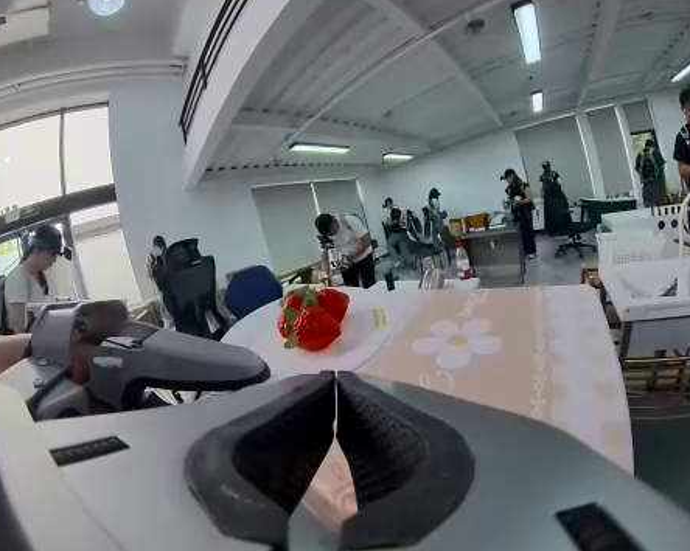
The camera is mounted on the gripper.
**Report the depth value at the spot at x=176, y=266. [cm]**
About 131.0 cm.

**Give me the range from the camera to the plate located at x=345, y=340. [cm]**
It's roughly 16.2 cm from the lens.

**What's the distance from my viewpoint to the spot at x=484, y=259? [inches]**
It's about 121.1 in away.

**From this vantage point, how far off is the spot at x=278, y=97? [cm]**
About 220.5 cm from the camera.

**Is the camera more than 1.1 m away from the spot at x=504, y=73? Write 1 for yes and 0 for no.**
1

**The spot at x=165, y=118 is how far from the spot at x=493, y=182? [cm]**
approx 631.6 cm

